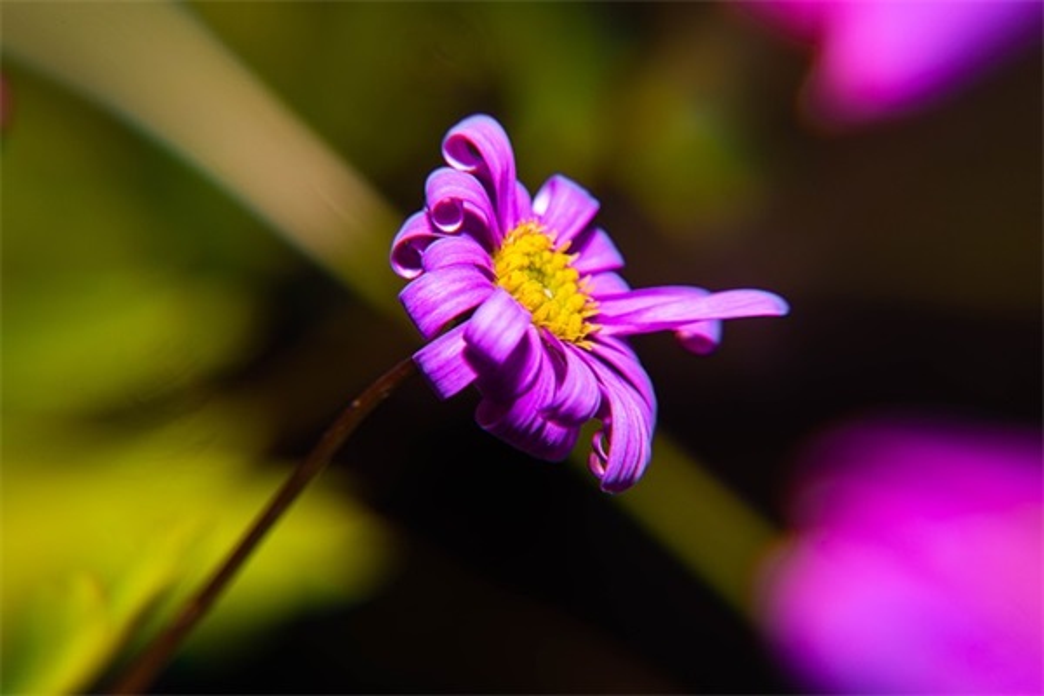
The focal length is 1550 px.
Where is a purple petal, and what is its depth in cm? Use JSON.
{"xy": [681, 308], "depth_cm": 9.7}
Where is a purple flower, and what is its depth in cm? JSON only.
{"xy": [542, 307], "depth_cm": 9.7}
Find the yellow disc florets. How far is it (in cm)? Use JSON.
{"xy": [545, 282], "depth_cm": 9.9}
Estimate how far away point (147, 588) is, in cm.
11.4
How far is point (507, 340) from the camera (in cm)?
8.5
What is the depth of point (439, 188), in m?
0.091
